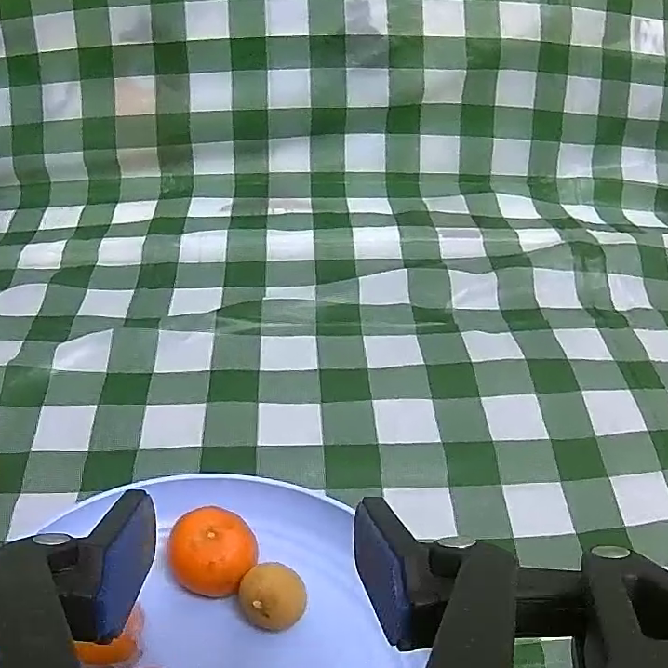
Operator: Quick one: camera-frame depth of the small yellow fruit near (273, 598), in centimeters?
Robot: Estimated at 25.5 centimeters.
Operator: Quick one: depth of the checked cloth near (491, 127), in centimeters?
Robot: Estimated at 51.9 centimeters.
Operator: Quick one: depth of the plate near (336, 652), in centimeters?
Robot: Estimated at 25.4 centimeters.
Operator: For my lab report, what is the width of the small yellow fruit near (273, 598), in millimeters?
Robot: That'd be about 27 millimeters.
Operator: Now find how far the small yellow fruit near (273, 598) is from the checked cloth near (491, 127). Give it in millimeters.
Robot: Best guess: 421 millimeters.
